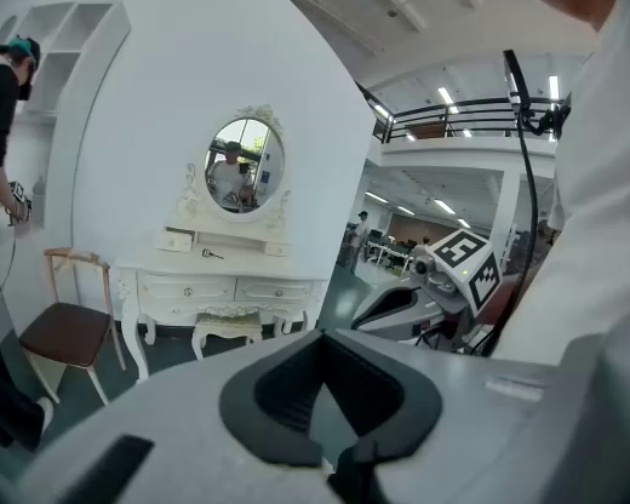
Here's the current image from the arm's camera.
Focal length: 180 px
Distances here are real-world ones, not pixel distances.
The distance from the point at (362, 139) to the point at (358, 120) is 0.19 m.
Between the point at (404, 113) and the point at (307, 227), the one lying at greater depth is the point at (404, 113).
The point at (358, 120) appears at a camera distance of 1.45 m.
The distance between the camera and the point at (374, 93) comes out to 3.13 m.
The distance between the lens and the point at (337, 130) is 1.35 m.
